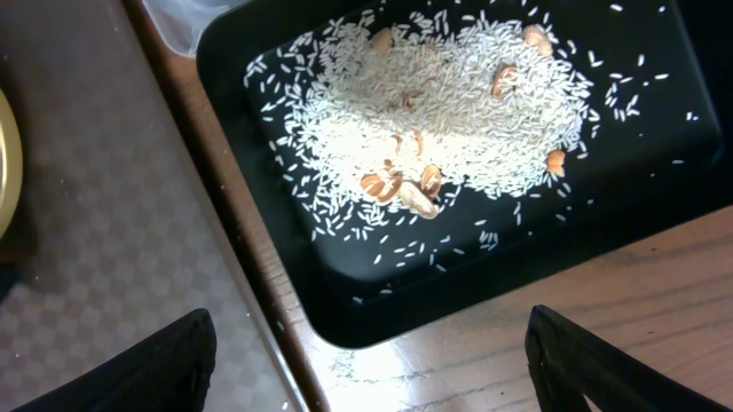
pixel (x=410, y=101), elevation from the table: 0.0 cm
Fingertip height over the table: 13.7 cm
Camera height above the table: 22.6 cm
